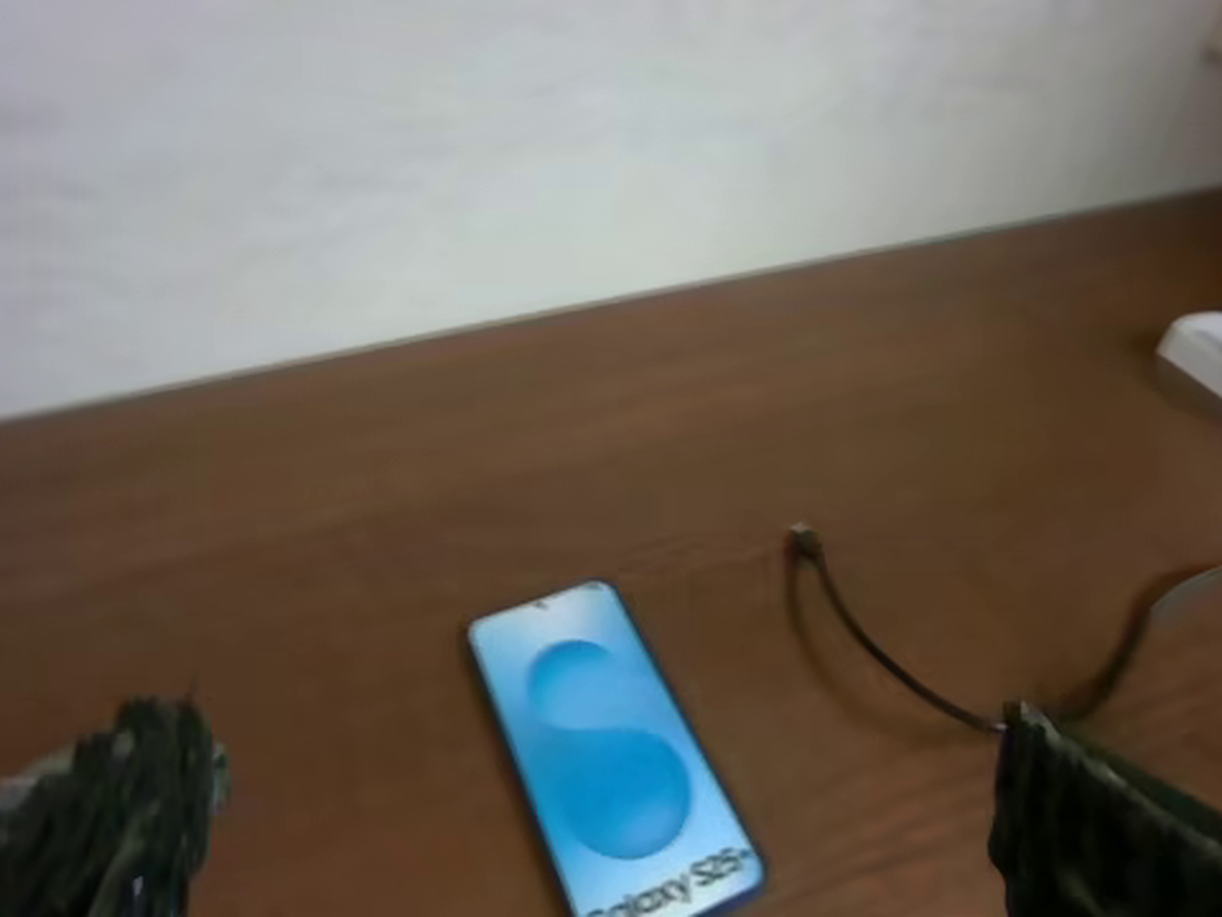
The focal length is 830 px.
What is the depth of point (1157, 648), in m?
0.41
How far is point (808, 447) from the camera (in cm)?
51.2
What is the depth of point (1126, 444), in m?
0.53
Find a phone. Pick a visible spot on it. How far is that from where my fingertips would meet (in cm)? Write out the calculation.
Where the fingertips would meet: pixel (611, 753), depth: about 9.5 cm
Phone: pixel (655, 857), depth: about 32.2 cm
Forward = object depth - fingertip depth = 32.2 - 9.5 = 22.7 cm
Right of the fingertips: about 1.5 cm
Down from the fingertips: about 12.1 cm
Distance = sqrt(forward^2 + right^2 + down^2) = sqrt(22.7^2 + 1.5^2 + 12.1^2) = 25.8 cm
